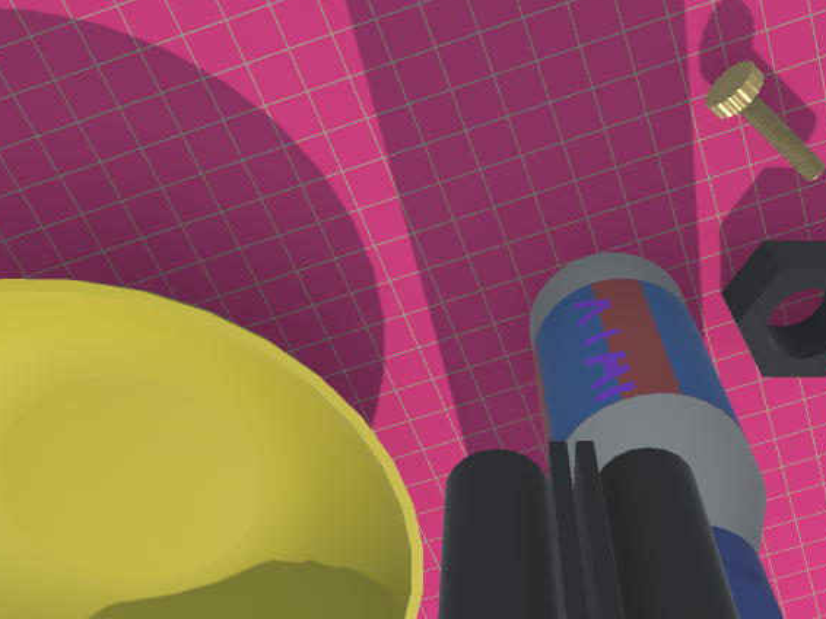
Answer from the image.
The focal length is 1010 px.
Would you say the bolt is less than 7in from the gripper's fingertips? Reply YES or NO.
YES
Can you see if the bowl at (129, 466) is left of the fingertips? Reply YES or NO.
YES
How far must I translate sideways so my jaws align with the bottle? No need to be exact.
1in right
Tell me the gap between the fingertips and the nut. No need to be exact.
approx. 7in
